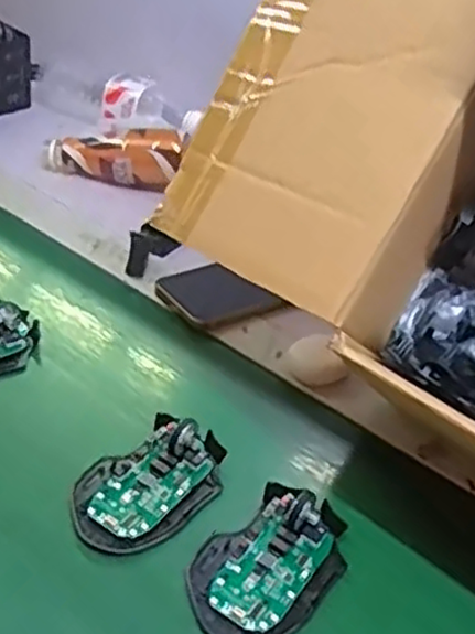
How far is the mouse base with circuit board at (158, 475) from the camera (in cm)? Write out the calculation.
Edges: (81, 540), (216, 437)
Actual span ≈ 11.2 cm
Span in pixels = √((216 - 81)² + (540 - 437)²) = 170 px
Focal length ≈ 750 px
Depth = focal length · actual span / span in pixels = 750 · 11.2 / 170 = 49.4 cm
